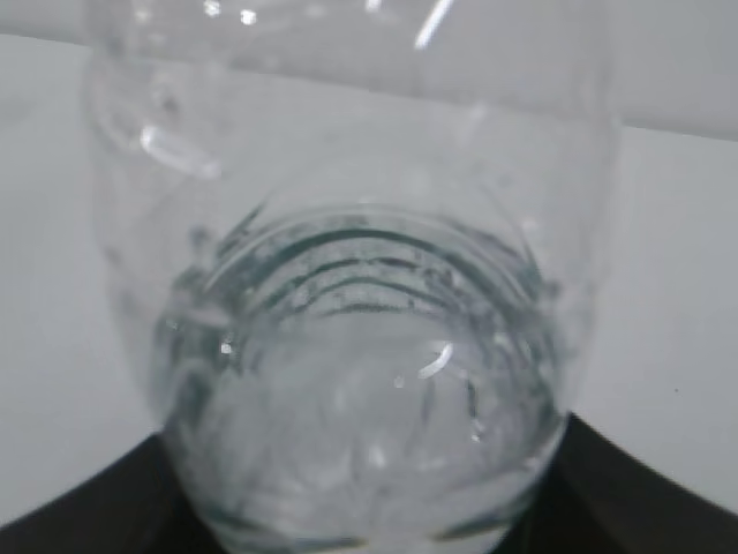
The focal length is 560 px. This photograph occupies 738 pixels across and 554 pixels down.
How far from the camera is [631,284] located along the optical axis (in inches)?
12.18

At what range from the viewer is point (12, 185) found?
0.36m

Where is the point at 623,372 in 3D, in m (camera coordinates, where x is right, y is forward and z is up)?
(0.115, 0.262, -0.053)

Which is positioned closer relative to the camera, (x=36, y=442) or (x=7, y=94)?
(x=36, y=442)

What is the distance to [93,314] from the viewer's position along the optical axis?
10.84 inches

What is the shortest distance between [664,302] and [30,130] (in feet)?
1.40

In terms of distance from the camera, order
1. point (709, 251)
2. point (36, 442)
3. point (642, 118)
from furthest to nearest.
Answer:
point (642, 118) → point (709, 251) → point (36, 442)

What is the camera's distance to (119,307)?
0.28m

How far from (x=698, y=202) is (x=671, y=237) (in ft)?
0.17

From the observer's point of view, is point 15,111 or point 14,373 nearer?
point 14,373

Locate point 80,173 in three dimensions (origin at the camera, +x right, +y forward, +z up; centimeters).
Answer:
(-18.9, 37.0, 5.3)

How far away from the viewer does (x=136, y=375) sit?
24.4 cm

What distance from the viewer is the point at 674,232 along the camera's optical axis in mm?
348

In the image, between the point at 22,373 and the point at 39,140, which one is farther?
the point at 39,140

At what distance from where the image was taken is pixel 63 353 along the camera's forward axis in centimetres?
25.6

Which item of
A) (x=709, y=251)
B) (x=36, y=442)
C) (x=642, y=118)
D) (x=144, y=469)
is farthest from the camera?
(x=642, y=118)

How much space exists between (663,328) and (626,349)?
1.09 inches

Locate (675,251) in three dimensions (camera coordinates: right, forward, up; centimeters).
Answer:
(17.7, 33.3, 0.3)

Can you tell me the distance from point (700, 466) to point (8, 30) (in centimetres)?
64.6

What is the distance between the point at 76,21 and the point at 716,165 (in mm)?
555

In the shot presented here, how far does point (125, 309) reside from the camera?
0.901 ft

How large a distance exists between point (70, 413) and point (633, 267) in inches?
11.42

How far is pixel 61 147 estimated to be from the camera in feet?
1.29
